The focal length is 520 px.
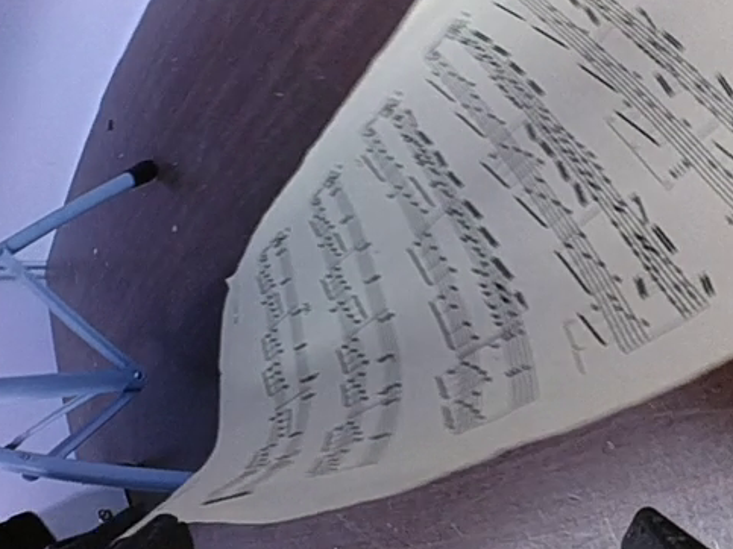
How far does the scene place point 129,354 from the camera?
476 mm

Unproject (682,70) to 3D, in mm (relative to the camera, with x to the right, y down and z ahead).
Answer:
(101, -67, 136)

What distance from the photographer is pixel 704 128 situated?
13.2 cm

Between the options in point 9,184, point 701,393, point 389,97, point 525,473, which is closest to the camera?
point 701,393

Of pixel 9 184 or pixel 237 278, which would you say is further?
pixel 9 184

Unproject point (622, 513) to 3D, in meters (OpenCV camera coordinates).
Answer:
(0.088, 0.083, 0.150)

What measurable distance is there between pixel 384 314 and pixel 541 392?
0.080 metres

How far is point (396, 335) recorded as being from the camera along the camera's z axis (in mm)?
223

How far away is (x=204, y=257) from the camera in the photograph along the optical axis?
0.353 m

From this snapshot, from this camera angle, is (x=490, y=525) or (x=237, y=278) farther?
(x=237, y=278)

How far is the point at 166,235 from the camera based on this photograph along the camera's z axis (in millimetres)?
404

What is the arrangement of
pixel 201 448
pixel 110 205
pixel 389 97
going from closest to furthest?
pixel 389 97
pixel 201 448
pixel 110 205

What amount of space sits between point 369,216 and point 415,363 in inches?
2.77

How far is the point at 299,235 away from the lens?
0.899 feet

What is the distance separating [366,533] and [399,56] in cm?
23.2

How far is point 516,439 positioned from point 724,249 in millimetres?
101

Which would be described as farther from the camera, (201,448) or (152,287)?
(152,287)

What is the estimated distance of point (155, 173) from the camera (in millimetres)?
422

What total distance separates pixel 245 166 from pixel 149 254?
0.172 metres

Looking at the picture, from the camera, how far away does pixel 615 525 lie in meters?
0.151

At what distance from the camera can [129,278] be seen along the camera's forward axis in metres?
0.472

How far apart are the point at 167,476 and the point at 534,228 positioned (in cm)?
23.4

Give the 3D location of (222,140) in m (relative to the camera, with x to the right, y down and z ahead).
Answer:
(-0.100, -0.092, 0.339)
